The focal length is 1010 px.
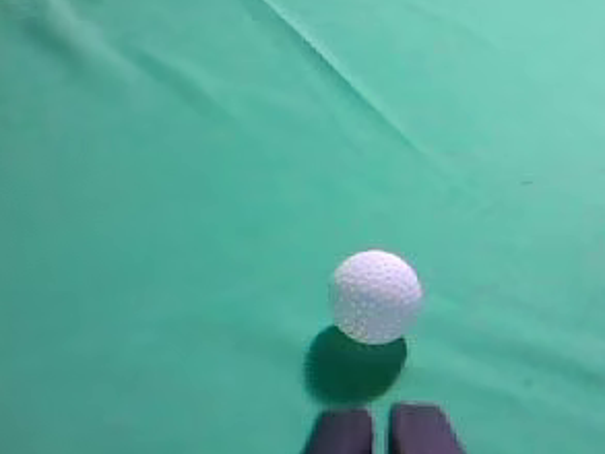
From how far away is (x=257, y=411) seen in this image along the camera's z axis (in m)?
0.409

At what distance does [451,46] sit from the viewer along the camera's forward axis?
64.4cm

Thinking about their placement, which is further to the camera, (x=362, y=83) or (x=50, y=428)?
(x=362, y=83)

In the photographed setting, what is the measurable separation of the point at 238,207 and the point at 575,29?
280 millimetres

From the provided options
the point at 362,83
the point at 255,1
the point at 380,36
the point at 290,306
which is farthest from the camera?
the point at 255,1

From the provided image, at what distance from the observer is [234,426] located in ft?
1.325

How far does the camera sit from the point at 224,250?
1.606ft

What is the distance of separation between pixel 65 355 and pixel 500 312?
0.621ft

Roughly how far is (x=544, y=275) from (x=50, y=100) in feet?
1.014

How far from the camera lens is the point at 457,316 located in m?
0.447

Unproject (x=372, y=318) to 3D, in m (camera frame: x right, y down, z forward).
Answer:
(0.029, 0.038, 0.415)

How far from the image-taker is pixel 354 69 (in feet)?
2.047

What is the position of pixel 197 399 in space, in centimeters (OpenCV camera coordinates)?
(-4.2, 7.0, 41.6)

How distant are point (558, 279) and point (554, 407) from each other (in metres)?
0.079

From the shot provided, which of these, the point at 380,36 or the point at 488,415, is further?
the point at 380,36

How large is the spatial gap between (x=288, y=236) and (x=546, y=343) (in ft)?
0.449

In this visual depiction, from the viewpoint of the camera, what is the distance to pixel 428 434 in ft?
0.354

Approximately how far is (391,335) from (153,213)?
0.506ft

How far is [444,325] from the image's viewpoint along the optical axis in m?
0.443

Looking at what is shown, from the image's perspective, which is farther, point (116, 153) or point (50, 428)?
point (116, 153)

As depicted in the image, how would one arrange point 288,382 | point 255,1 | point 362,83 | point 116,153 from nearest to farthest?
point 288,382 < point 116,153 < point 362,83 < point 255,1

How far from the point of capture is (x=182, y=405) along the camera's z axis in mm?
414

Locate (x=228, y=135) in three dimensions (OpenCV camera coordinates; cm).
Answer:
(-4.1, -5.1, 57.0)
